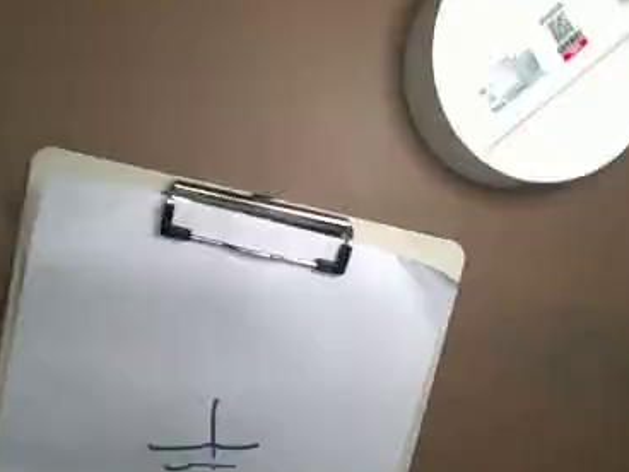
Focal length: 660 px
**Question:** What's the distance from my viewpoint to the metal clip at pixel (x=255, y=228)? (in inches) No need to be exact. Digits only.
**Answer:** 13

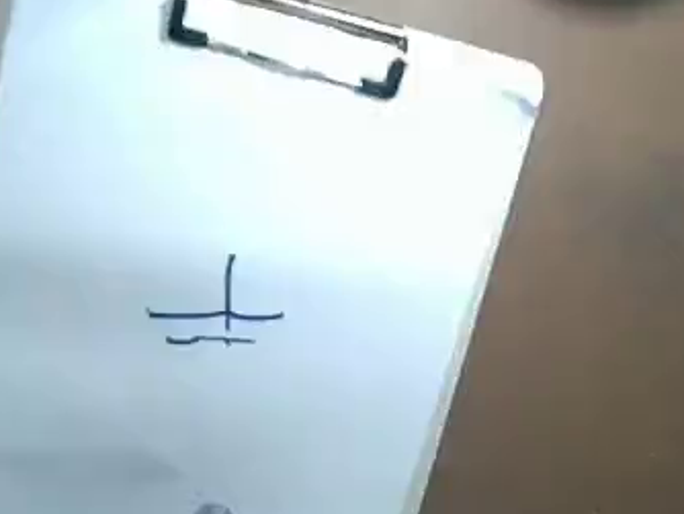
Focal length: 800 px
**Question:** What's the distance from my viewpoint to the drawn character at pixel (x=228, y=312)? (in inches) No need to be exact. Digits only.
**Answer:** 13

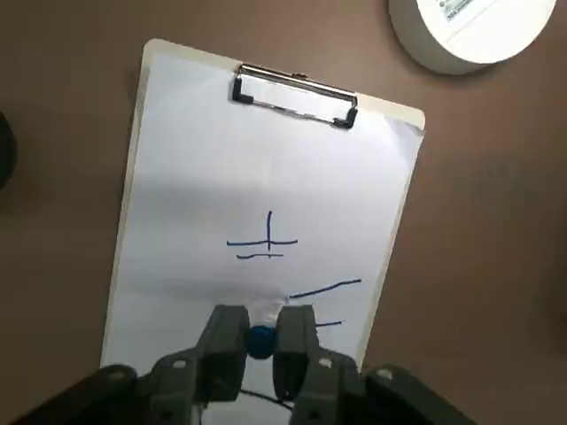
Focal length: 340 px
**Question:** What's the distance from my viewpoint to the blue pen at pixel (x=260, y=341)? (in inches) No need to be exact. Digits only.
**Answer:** 5

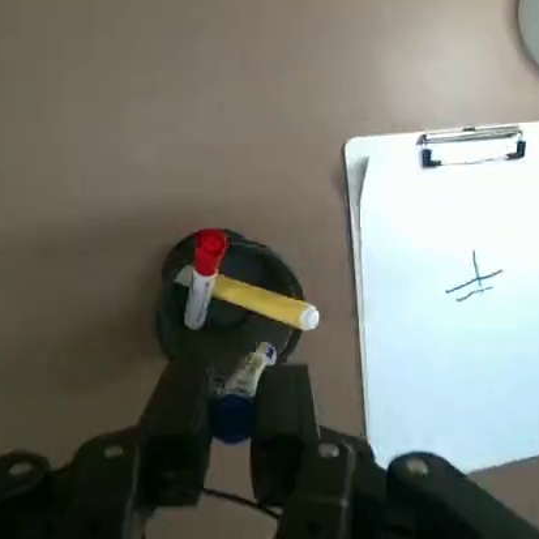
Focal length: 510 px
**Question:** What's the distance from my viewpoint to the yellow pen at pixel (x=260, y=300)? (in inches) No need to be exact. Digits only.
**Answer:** 12

